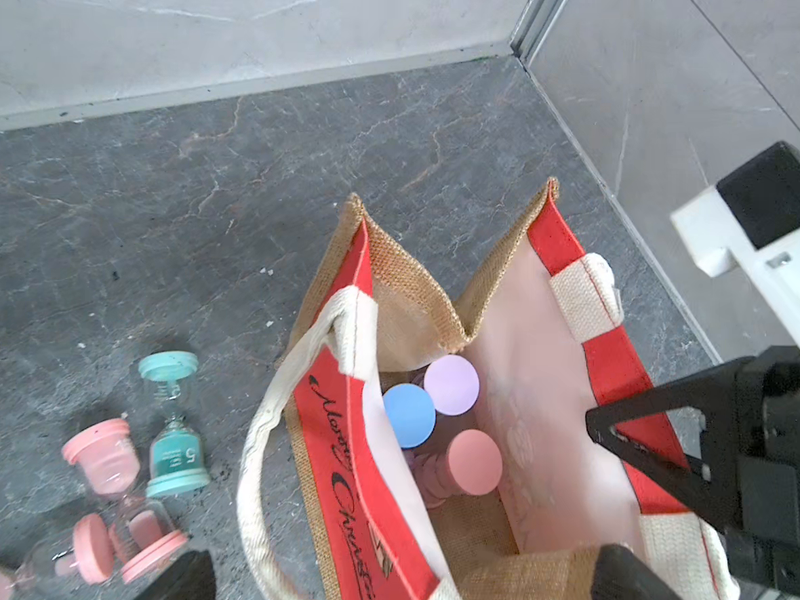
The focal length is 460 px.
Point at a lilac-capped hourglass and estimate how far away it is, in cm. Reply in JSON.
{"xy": [451, 385], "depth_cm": 33.6}
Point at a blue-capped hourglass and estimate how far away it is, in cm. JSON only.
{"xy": [408, 414], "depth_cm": 31.9}
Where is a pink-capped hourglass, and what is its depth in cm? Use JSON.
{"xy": [474, 462], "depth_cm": 33.3}
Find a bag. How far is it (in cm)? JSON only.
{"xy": [544, 368], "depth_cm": 28.6}
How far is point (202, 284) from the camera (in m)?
0.43
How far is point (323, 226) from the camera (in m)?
0.49
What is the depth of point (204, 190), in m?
0.47
